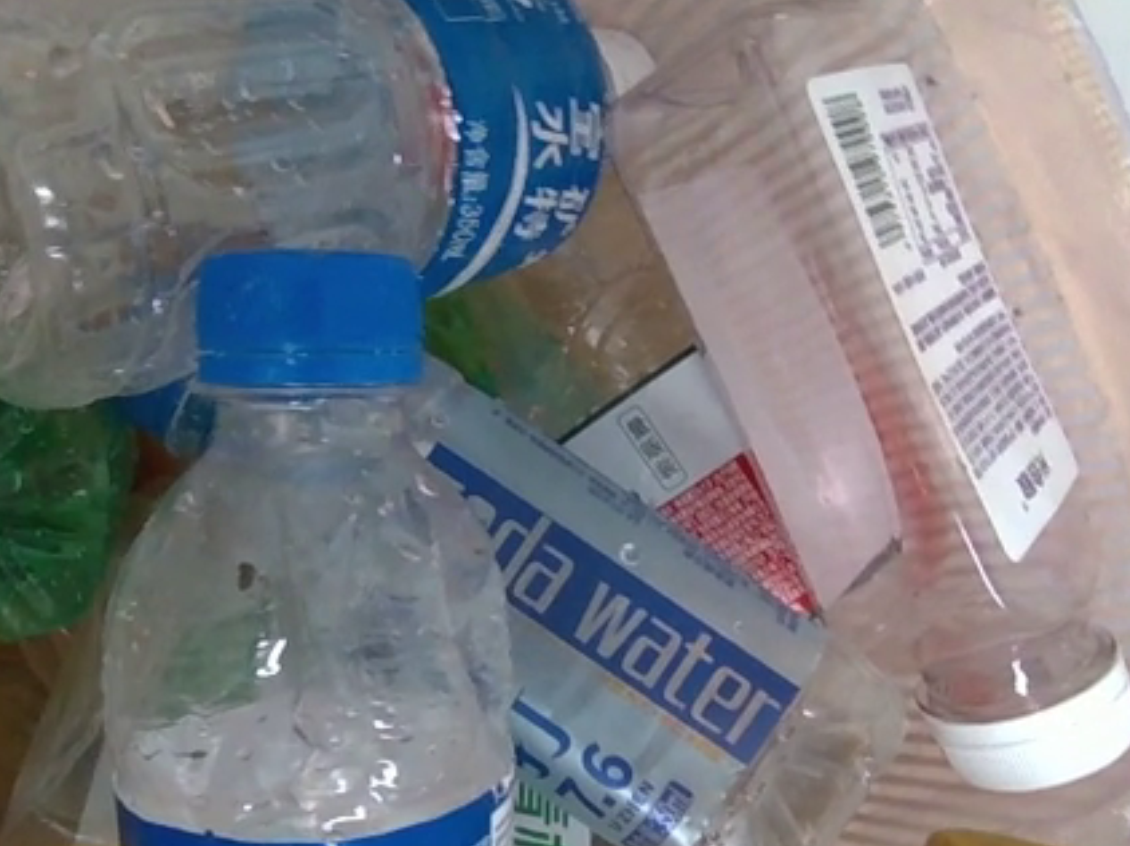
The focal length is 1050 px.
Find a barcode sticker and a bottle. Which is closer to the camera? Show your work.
Barcode sticker: at (871, 111), depth ≈ 19.4 cm
Bottle: at (303, 684), depth ≈ 12.5 cm
Compare the depths: 12.5 < 19.4
Closer to the camera: bottle
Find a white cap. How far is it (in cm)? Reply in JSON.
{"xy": [1061, 745], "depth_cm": 19.4}
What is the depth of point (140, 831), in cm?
12.4
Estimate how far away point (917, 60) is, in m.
0.219
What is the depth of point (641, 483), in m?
0.239
